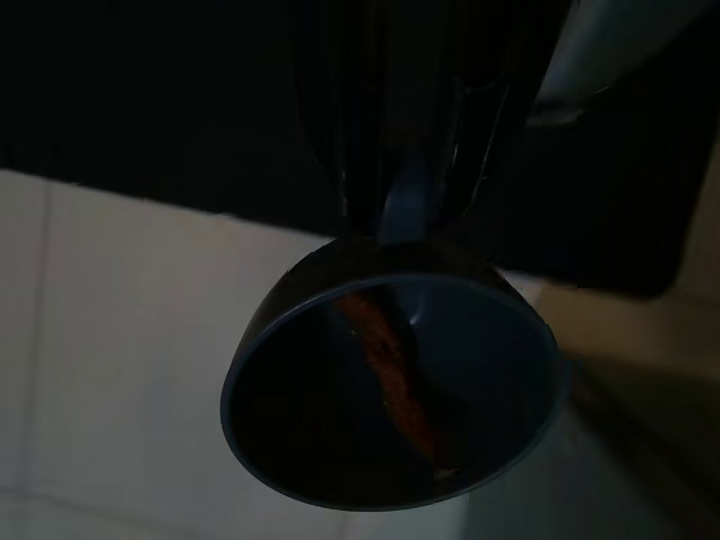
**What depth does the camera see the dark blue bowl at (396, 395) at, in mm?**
177 mm.

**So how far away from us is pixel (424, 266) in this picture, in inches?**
4 in.

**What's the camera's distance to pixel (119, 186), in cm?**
68 cm.

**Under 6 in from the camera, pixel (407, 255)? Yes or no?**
Yes.

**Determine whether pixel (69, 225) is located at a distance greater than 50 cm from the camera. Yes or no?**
Yes.

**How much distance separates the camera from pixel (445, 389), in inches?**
7 in.

